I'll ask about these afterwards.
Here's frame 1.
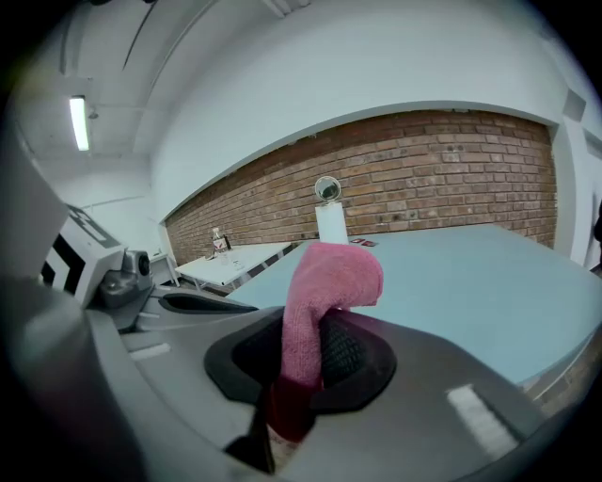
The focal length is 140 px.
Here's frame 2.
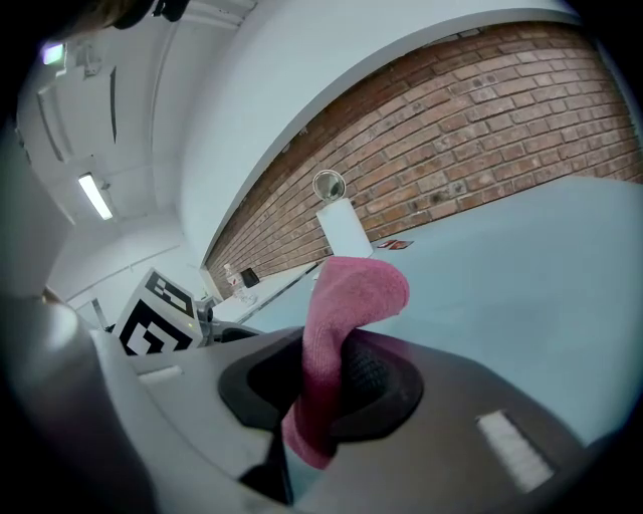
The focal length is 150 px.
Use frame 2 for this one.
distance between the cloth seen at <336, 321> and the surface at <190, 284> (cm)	392
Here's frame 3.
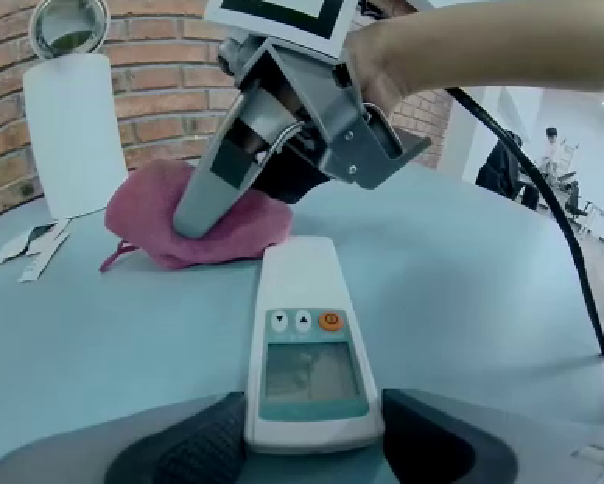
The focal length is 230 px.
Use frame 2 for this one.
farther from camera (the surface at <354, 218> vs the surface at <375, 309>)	surface at <354, 218>
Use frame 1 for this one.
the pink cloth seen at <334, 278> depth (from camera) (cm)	9
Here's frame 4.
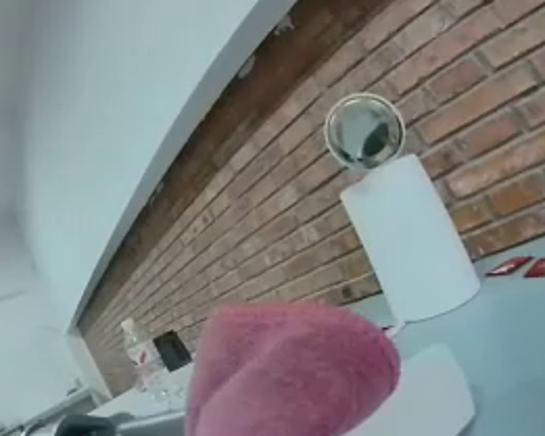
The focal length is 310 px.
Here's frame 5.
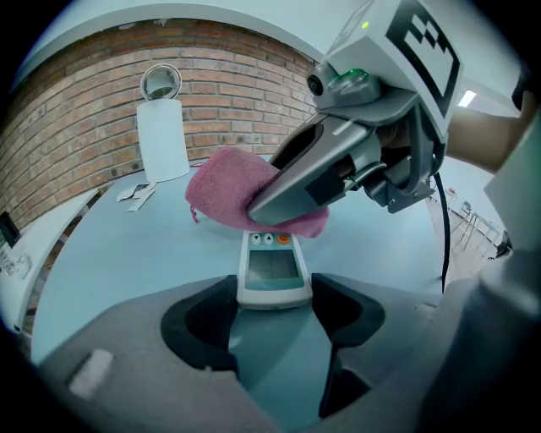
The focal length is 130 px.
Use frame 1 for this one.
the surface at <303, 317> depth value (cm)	8
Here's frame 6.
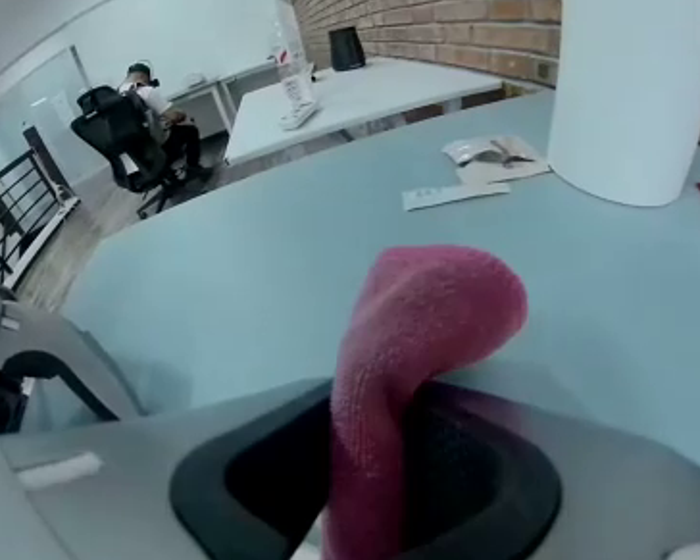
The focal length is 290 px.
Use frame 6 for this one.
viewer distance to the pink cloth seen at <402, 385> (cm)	9
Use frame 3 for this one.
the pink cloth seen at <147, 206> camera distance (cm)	15
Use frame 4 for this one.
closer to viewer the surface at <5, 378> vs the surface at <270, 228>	surface at <270, 228>
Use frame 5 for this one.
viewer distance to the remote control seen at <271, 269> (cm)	8
